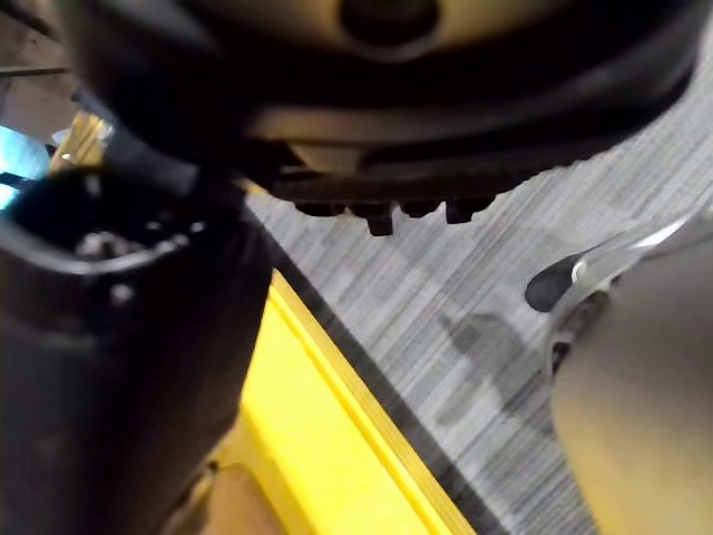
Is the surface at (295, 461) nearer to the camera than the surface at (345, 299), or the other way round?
surface at (295, 461)

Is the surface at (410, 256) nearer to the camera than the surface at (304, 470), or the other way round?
surface at (304, 470)

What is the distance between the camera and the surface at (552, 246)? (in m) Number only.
0.613

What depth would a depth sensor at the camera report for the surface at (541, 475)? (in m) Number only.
0.570

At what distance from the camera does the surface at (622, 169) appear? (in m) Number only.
0.583

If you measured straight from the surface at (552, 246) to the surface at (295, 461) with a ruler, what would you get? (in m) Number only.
0.569

